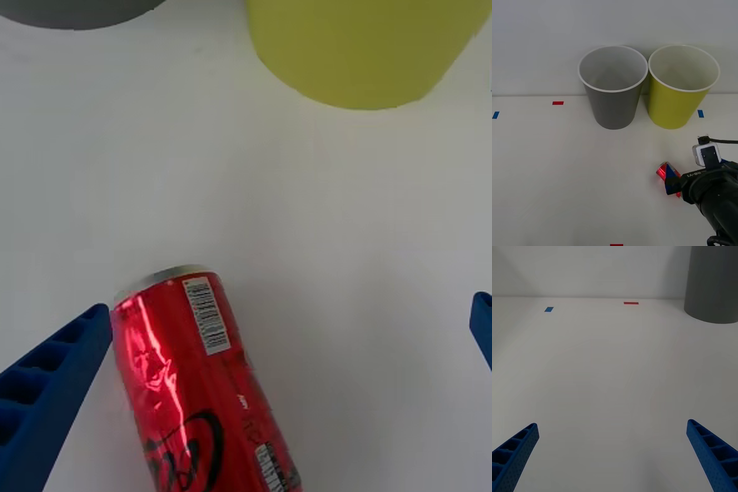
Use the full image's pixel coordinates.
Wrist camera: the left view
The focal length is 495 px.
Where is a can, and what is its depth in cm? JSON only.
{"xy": [207, 414], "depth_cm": 18.1}
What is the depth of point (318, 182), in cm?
29.9
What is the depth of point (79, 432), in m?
0.216
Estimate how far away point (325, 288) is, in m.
0.266
